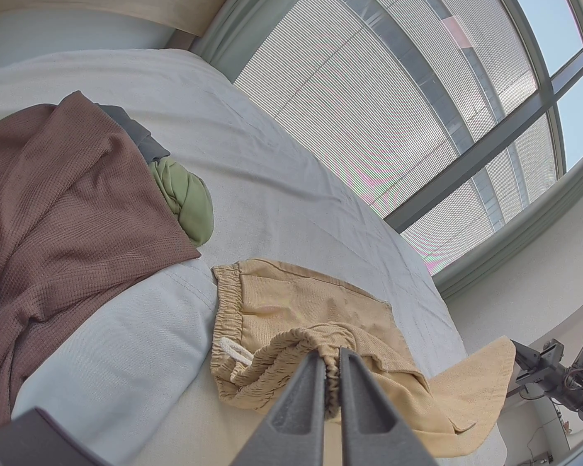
distance camera the spot at pixel (394, 244)
(Unit: centimetres)
106.2 centimeters

depth from camera for the spot at pixel (462, 155)
(Unit: centimetres)
109.8 centimeters

Is it the case that the spot at pixel (260, 68) is closer to the camera than the spot at pixel (439, 367)?
nope

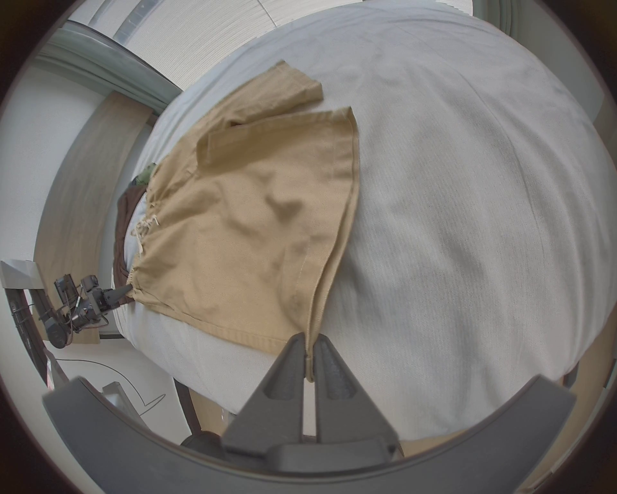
distance camera the spot at pixel (210, 354)
(Unit: centimetres)
18.0 centimeters

depth from camera for the spot at pixel (388, 213)
(Unit: centimetres)
13.0 centimeters

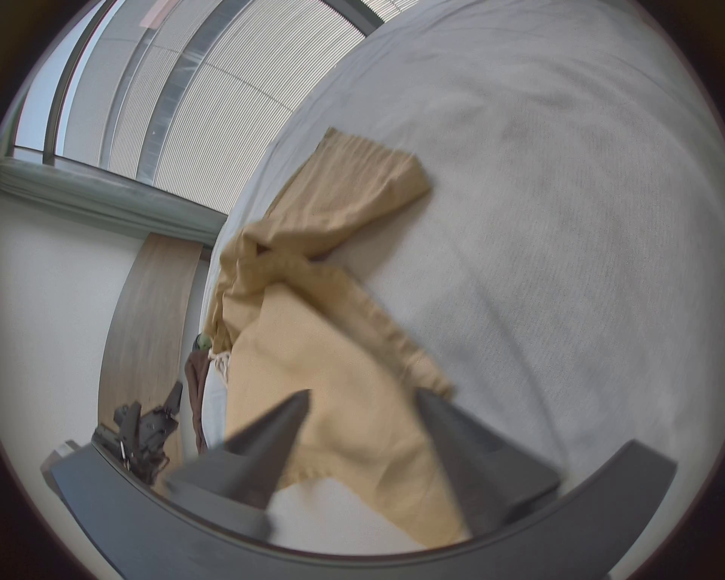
distance camera the spot at pixel (445, 348)
(Unit: centimetres)
8.9 centimeters

depth from camera for the spot at pixel (266, 295)
(Unit: centimetres)
17.1 centimeters

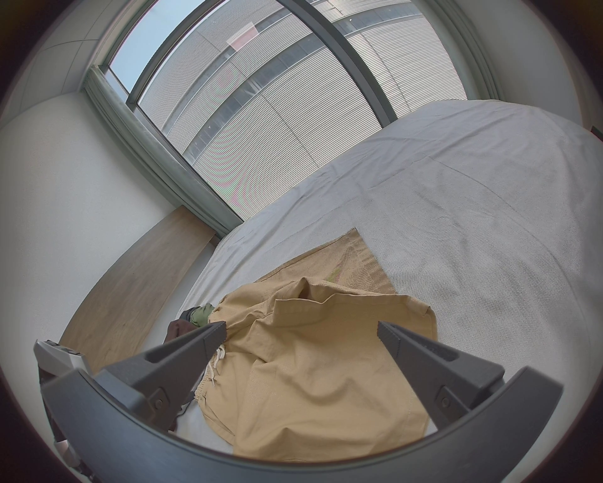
distance camera the spot at pixel (345, 367)
(Unit: centimetres)
16.1 centimeters

depth from camera for the spot at pixel (214, 276)
(Unit: centimetres)
74.0 centimeters

